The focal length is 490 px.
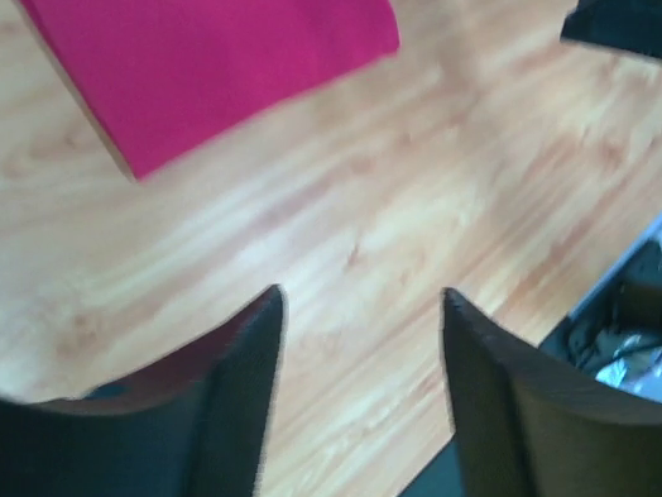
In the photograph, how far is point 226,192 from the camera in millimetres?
349

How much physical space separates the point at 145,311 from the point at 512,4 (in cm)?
42.6

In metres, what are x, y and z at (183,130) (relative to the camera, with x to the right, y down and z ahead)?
(-0.096, -0.077, 0.328)

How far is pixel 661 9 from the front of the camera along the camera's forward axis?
0.20m

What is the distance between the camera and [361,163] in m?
0.40

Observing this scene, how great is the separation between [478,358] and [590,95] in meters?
0.53

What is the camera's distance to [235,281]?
0.36 meters

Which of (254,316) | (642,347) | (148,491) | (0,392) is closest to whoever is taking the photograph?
(148,491)

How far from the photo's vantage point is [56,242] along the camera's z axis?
305 mm

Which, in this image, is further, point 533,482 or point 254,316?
point 254,316

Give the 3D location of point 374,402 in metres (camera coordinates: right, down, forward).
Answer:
(0.037, 0.130, 0.417)

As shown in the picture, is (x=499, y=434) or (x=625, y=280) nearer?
(x=499, y=434)

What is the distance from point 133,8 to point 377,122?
0.19 meters

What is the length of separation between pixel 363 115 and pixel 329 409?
236mm

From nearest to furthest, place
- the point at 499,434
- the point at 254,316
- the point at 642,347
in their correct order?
the point at 499,434
the point at 254,316
the point at 642,347

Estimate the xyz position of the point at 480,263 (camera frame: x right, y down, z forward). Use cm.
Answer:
(14.2, 1.4, 46.1)

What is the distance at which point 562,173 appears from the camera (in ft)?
1.66

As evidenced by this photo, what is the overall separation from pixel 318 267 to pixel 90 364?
0.546ft

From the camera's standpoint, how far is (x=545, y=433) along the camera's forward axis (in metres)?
0.07

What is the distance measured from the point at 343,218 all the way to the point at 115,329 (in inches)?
7.02

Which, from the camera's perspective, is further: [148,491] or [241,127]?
[241,127]

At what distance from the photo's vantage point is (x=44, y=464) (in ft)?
0.16

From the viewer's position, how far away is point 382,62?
397 millimetres
